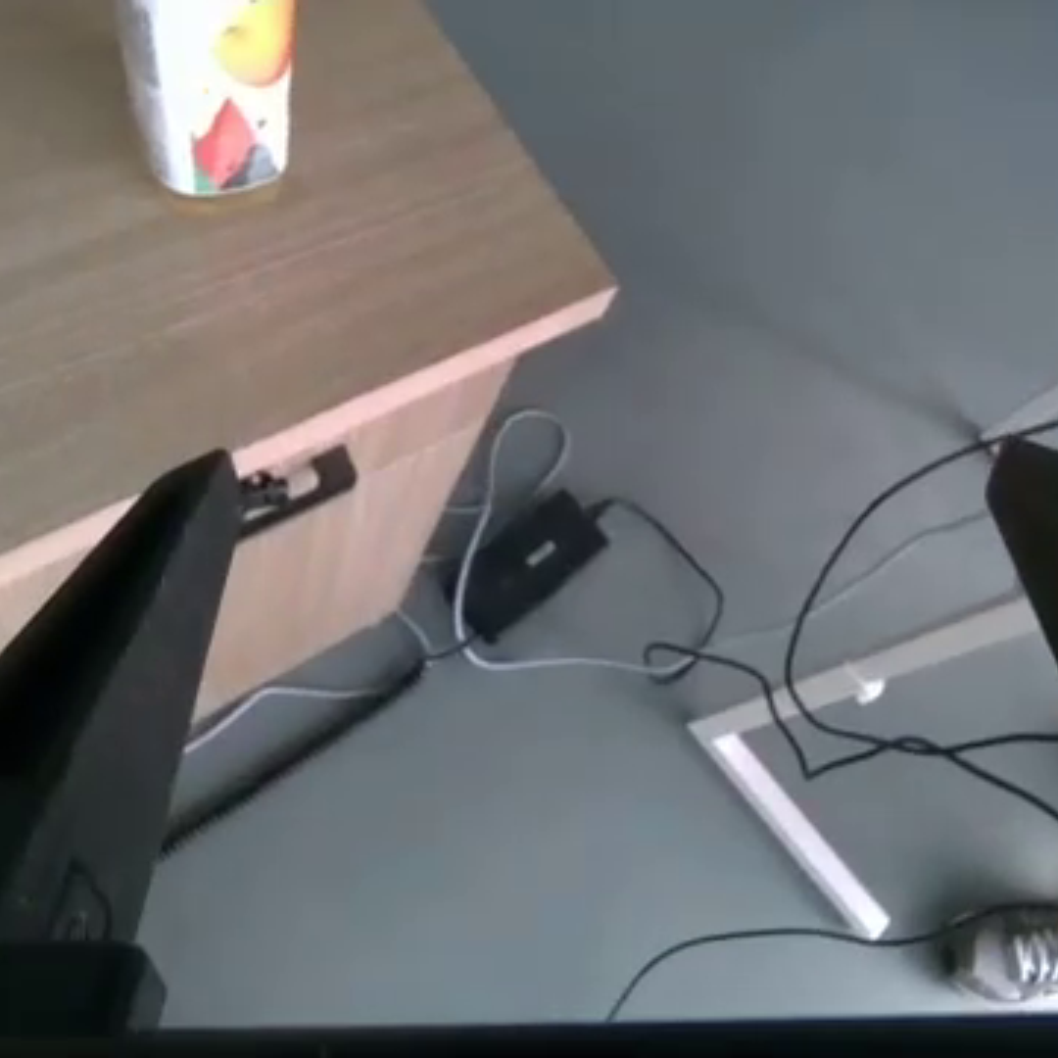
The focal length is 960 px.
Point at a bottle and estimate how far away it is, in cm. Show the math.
Location: (210, 89)
Edge pixels: (133, 99), (289, 99)
Span in the image = 289 - 133 = 156 px
Real span ≈ 6.2 cm
Distance = focal length · real span / span in the image = 960 · 6.2 / 156 = 38.2 cm
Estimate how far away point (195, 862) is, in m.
1.029
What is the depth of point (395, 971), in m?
1.039
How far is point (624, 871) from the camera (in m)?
1.149
